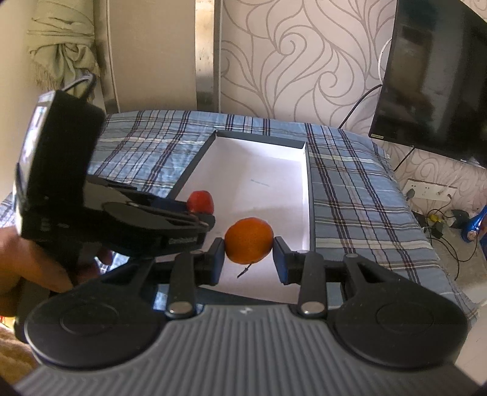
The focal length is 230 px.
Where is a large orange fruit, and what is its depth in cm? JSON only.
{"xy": [249, 238], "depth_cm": 13.6}
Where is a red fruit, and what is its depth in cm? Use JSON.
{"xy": [200, 201], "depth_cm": 24.2}
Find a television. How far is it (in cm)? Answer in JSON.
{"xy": [432, 105], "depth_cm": 46.2}
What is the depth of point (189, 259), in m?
0.09
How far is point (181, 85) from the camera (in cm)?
56.9
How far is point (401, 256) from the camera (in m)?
0.24
